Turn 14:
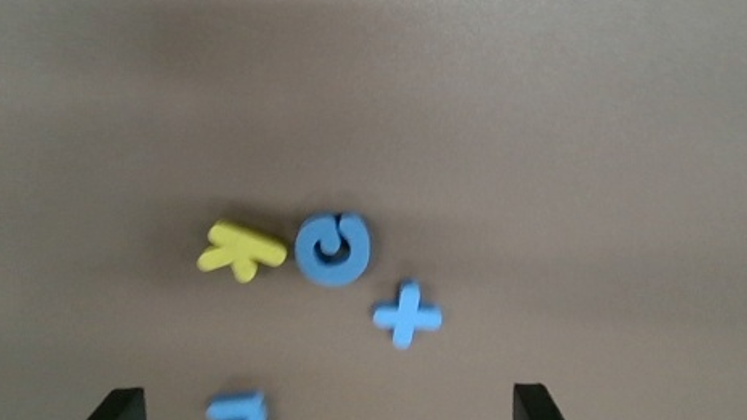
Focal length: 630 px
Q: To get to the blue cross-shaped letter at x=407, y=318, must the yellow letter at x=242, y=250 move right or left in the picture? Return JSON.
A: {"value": "right"}
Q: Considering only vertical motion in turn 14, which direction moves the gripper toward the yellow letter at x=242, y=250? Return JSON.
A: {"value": "up"}
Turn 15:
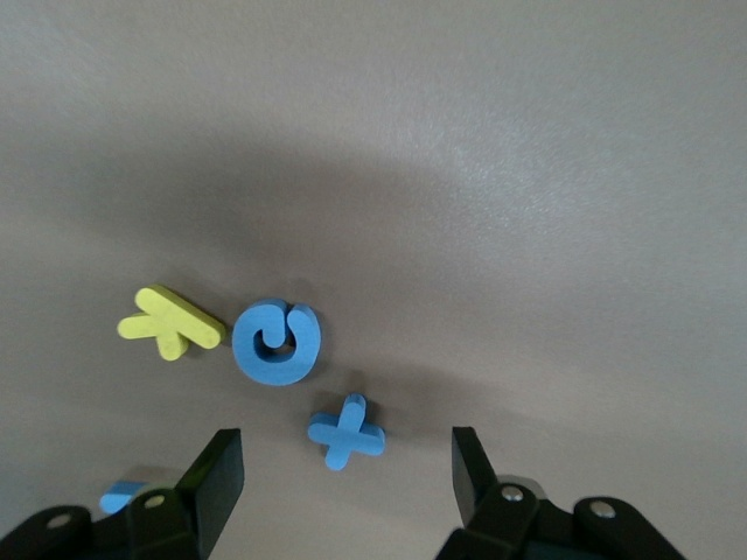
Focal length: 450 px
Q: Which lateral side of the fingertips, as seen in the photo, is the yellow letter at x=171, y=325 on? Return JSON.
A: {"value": "left"}
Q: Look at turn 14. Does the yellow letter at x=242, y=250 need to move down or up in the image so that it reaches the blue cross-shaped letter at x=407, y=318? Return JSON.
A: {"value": "down"}
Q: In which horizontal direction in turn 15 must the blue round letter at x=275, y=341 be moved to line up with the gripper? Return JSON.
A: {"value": "right"}
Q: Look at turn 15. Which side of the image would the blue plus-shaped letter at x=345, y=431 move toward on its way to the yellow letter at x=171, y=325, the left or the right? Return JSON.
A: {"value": "left"}
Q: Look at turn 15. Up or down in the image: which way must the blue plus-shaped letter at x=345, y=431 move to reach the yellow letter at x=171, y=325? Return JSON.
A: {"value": "up"}
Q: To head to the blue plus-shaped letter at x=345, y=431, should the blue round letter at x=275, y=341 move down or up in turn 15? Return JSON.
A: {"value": "down"}
